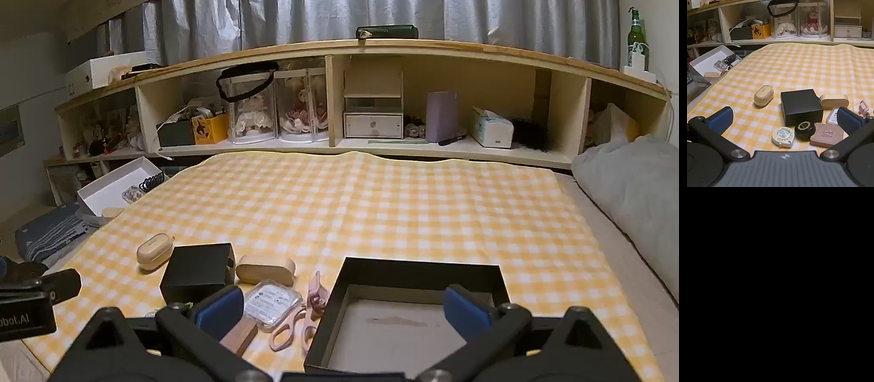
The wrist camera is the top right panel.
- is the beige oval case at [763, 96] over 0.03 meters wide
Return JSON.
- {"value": true}
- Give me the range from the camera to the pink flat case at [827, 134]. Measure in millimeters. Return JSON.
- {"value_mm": 333}
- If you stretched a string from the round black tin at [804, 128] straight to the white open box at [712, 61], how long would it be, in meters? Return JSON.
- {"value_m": 0.749}
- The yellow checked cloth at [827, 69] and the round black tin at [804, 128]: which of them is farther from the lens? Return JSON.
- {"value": "yellow checked cloth"}
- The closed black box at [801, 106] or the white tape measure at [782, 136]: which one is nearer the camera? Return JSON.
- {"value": "white tape measure"}
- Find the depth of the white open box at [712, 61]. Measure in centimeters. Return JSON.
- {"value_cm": 87.8}
